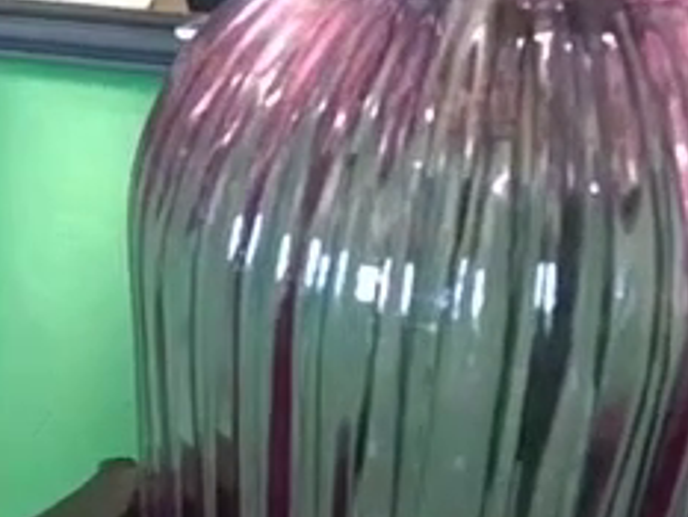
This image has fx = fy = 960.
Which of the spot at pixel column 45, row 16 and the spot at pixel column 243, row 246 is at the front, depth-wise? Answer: the spot at pixel column 243, row 246
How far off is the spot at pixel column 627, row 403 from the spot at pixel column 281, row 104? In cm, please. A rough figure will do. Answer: around 3 centimeters
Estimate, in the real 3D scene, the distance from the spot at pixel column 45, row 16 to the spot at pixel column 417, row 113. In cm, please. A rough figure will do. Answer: around 50 centimeters
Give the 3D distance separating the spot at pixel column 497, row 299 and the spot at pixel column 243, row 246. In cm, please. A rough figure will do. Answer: around 2 centimeters
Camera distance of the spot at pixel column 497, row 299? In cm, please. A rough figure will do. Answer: around 7 centimeters
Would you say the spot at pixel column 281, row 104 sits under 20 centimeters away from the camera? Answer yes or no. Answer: yes
